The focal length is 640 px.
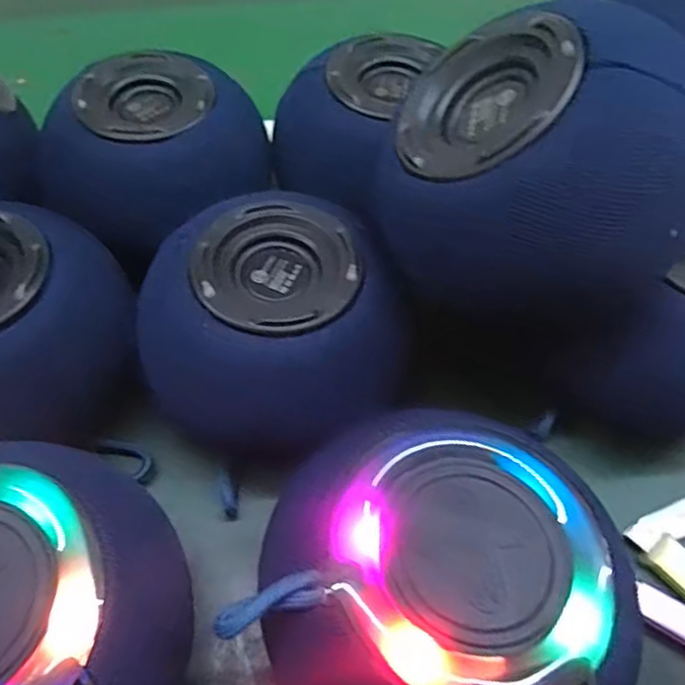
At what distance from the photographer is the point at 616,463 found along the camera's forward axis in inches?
14.00

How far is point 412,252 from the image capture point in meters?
0.30

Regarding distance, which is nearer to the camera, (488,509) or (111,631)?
(111,631)

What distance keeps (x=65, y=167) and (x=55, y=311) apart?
11.9 cm

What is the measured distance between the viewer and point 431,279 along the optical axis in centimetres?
30.7

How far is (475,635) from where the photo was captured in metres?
0.21

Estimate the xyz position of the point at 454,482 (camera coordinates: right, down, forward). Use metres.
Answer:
(0.038, 0.048, 0.230)

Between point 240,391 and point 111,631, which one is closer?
point 111,631

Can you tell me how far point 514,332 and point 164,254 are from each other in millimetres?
173

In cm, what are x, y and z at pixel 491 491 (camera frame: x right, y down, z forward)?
(5.0, 5.1, 23.1)

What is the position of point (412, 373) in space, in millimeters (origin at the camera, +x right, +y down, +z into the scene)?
(33, 15, 326)

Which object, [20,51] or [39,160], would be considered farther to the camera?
[20,51]

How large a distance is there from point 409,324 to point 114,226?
185 mm

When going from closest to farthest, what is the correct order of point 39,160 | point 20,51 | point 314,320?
1. point 314,320
2. point 39,160
3. point 20,51

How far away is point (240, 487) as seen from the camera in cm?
33.1

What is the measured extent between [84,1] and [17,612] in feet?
1.94

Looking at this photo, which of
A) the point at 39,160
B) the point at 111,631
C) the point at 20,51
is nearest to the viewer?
the point at 111,631

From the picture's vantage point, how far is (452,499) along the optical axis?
0.744 feet

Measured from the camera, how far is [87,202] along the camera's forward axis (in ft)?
1.18

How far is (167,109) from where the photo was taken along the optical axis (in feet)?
1.15

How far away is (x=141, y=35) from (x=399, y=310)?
0.47 meters

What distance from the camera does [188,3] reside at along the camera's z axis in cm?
63.1
